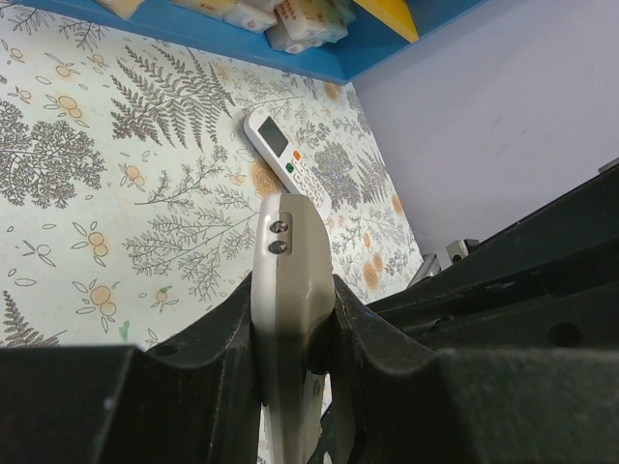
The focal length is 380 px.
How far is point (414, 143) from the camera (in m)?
0.726
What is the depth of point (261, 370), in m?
0.102
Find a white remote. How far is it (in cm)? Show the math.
Location: (280, 154)
Edges: (250, 114), (328, 215)
Apparent span = sqrt((328 - 250)^2 + (215 - 114)^2) = 128 px
Actual span: about 14.2 cm
Distance = focal length * actual span / apparent span = 380 * 14.2 / 128 = 42.2 cm
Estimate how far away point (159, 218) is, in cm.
28.5
